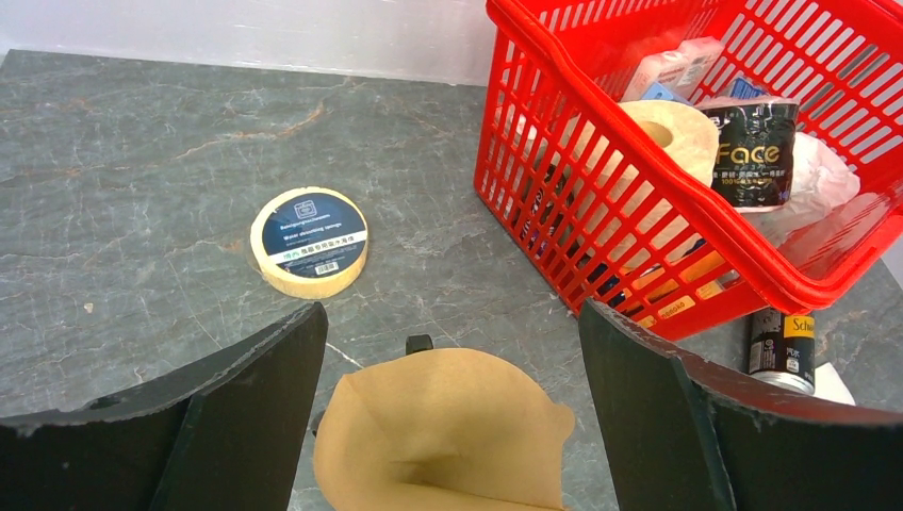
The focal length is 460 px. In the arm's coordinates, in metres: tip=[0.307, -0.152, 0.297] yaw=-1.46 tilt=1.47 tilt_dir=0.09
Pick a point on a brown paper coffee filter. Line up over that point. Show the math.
Brown paper coffee filter: pixel (443, 431)
Going straight down, the gripper lands at: (410, 411)
Error right in the picture ≈ 0.022 m
Error up in the picture ≈ -0.005 m
Picture right, in the arm's axes = (cos(yaw), sin(yaw)) = (cos(-1.46), sin(-1.46)) = (0.111, -0.994)
Picture up, in the arm's axes = (-sin(yaw), cos(yaw)) = (0.994, 0.111)
Move = error right × picture right + error up × picture up = 0.022 × (0.111, -0.994) + (-0.005) × (0.994, 0.111) = (-0.003, -0.022) m
Target = tip + move = (0.307, -0.152) + (-0.003, -0.022) = (0.304, -0.174) m
Distance to move = √((-0.003)² + (-0.022)²) = 0.022 m
Lined up to begin with (within 0.02 m)? 0.022 ≥ 0.02, so no
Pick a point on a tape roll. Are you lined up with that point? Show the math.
Tape roll: pixel (309, 228)
Going straight down, the gripper lands at: (410, 411)
Error right in the picture ≈ -0.093 m
Error up in the picture ≈ 0.195 m
Picture right, in the arm's axes = (cos(yaw), sin(yaw)) = (cos(-1.46), sin(-1.46)) = (0.111, -0.994)
Picture up, in the arm's axes = (-sin(yaw), cos(yaw)) = (0.994, 0.111)
Move = error right × picture right + error up × picture up = -0.093 × (0.111, -0.994) + 0.195 × (0.994, 0.111) = (0.184, 0.114) m
Target = tip + move = (0.307, -0.152) + (0.184, 0.114) = (0.491, -0.038) m
Distance to move = √(0.184² + 0.114²) = 0.216 m
Lined up (within 0.02 m)? 0.216 ≥ 0.02, so no
